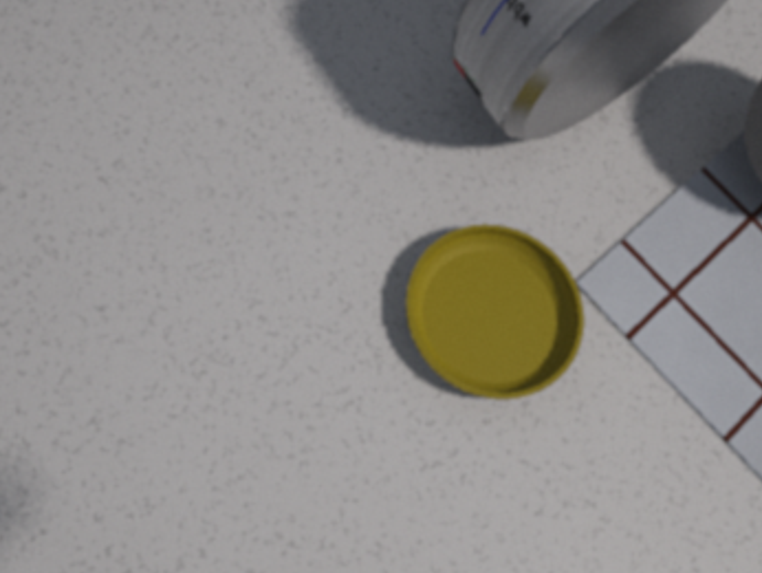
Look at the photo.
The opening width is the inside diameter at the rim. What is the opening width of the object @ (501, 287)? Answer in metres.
0.051
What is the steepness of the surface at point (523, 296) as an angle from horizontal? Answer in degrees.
0
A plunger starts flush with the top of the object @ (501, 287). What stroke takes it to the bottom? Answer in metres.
0.006
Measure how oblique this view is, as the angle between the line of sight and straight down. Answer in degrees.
24
